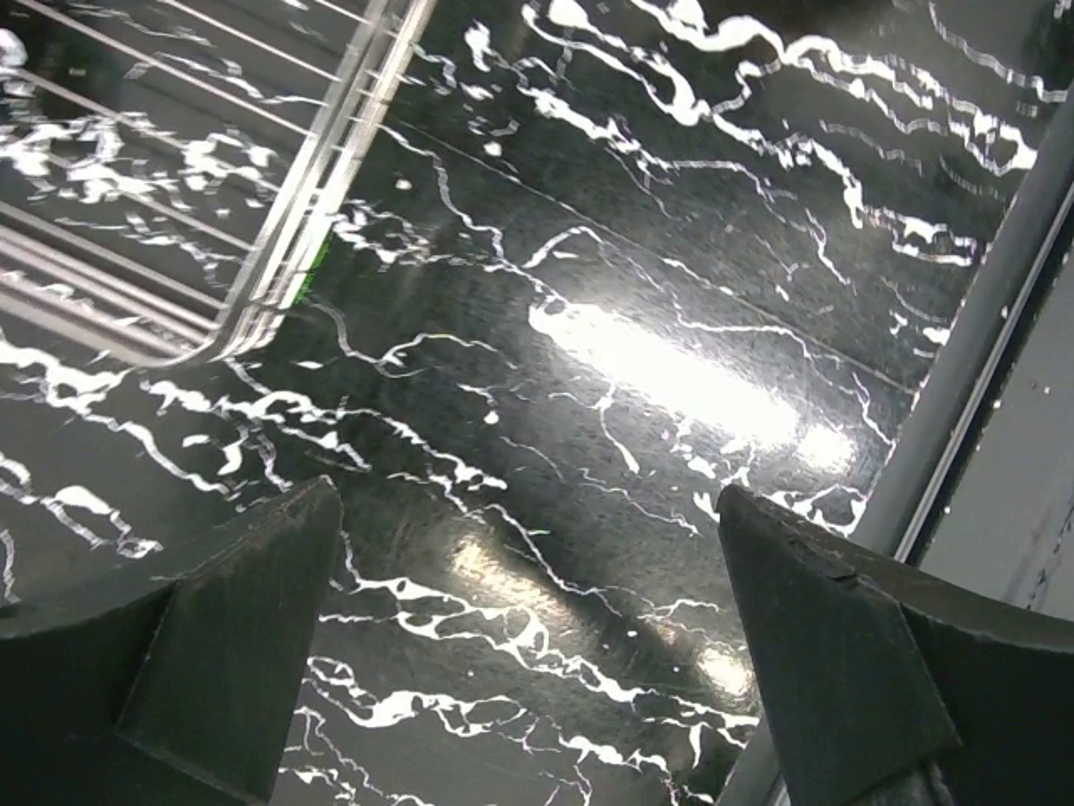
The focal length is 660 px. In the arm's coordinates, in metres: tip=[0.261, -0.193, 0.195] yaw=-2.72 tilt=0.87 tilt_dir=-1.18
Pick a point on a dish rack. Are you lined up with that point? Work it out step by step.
Dish rack: at (185, 138)
Where the gripper would land, going straight down: (522, 449)
Error right in the image ≈ -0.172 m
Error up in the image ≈ 0.155 m
Image right, in the arm's axes = (cos(yaw), sin(yaw)) = (cos(-2.72), sin(-2.72)) = (-0.912, -0.409)
Image up, in the arm's axes = (-sin(yaw), cos(yaw)) = (0.409, -0.912)
Move = error right · image right + error up · image up = -0.172 · (-0.912, -0.409) + 0.155 · (0.409, -0.912) = (0.220, -0.071) m
Target = tip + move = (0.261, -0.193) + (0.220, -0.071) = (0.481, -0.264) m
Distance to move = √(0.220² + (-0.071)²) = 0.231 m
Lined up (within 0.02 m)? 0.231 ≥ 0.02, so no
